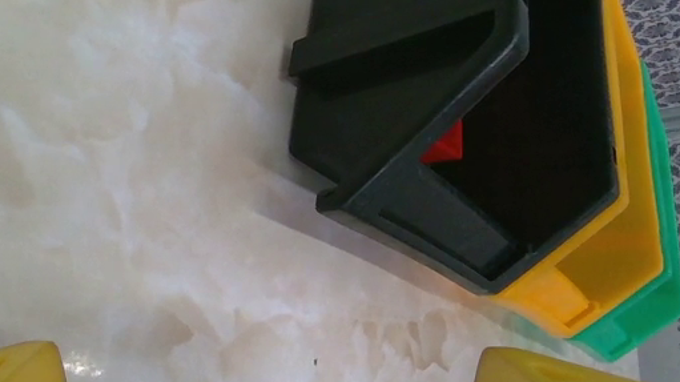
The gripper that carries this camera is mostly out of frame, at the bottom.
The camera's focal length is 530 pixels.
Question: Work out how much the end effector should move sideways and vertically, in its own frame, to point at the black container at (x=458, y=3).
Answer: Right 2.0 inches, then up 2.1 inches.

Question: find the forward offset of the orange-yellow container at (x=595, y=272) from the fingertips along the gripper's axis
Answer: 7.0 inches.

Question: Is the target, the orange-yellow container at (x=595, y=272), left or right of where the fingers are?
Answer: Right.

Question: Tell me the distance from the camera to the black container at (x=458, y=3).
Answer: 5.6 inches.

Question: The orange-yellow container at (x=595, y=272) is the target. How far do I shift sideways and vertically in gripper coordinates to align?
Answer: Right 7.4 inches, then down 4.2 inches.

